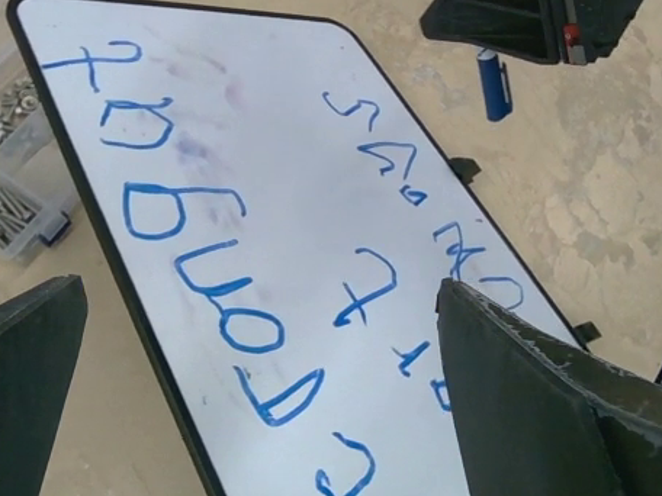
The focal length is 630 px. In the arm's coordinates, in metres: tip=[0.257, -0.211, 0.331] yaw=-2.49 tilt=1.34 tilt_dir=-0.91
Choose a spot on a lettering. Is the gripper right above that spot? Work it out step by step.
Lettering: pixel (86, 61)
Where the gripper would land: (270, 403)
Offset right in the picture ≈ -0.109 m
Offset up in the picture ≈ 0.188 m
Picture right, in the arm's axes = (cos(yaw), sin(yaw)) = (cos(-2.49), sin(-2.49)) = (-0.795, -0.606)
Picture up, in the arm's axes = (-sin(yaw), cos(yaw)) = (0.606, -0.795)
Move = offset right × picture right + offset up × picture up = -0.109 × (-0.795, -0.606) + 0.188 × (0.606, -0.795) = (0.201, -0.083) m
New position = tip + move = (0.257, -0.211) + (0.201, -0.083) = (0.458, -0.294) m
Distance to move = √(0.201² + (-0.083)²) = 0.217 m
Lined up (within 0.02 m)? 0.217 ≥ 0.02, so no
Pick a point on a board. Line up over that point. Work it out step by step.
Board: pixel (286, 215)
Where the gripper would land: (270, 403)
Offset right in the picture ≈ 0.007 m
Offset up in the picture ≈ 0.112 m
Picture right, in the arm's axes = (cos(yaw), sin(yaw)) = (cos(-2.49), sin(-2.49)) = (-0.795, -0.606)
Picture up, in the arm's axes = (-sin(yaw), cos(yaw)) = (0.606, -0.795)
Move = offset right × picture right + offset up × picture up = 0.007 × (-0.795, -0.606) + 0.112 × (0.606, -0.795) = (0.062, -0.093) m
New position = tip + move = (0.257, -0.211) + (0.062, -0.093) = (0.319, -0.304) m
Distance to move = √(0.062² + (-0.093)²) = 0.112 m
Lined up before moving (within 0.02 m)? 0.112 ≥ 0.02, so no
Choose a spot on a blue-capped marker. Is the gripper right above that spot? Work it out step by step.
Blue-capped marker: pixel (495, 84)
Where the gripper would land: (270, 403)
Offset right in the picture ≈ 0.119 m
Offset up in the picture ≈ 0.161 m
Picture right, in the arm's axes = (cos(yaw), sin(yaw)) = (cos(-2.49), sin(-2.49)) = (-0.795, -0.606)
Picture up, in the arm's axes = (-sin(yaw), cos(yaw)) = (0.606, -0.795)
Move = offset right × picture right + offset up × picture up = 0.119 × (-0.795, -0.606) + 0.161 × (0.606, -0.795) = (0.003, -0.200) m
New position = tip + move = (0.257, -0.211) + (0.003, -0.200) = (0.260, -0.411) m
Distance to move = √(0.003² + (-0.200)²) = 0.200 m
Lined up (within 0.02 m)? 0.200 ≥ 0.02, so no
